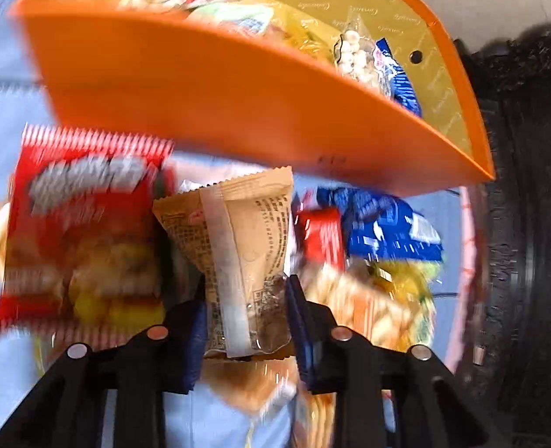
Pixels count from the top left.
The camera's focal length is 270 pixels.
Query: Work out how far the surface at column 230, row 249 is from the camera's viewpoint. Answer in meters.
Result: approx. 0.101 m
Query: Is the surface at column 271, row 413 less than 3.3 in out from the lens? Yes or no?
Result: no
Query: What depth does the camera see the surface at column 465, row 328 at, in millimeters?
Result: approx. 391 mm
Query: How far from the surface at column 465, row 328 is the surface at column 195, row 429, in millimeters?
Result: approx. 491 mm
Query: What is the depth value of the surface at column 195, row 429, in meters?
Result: approx. 0.143 m
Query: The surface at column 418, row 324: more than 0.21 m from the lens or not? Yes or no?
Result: no
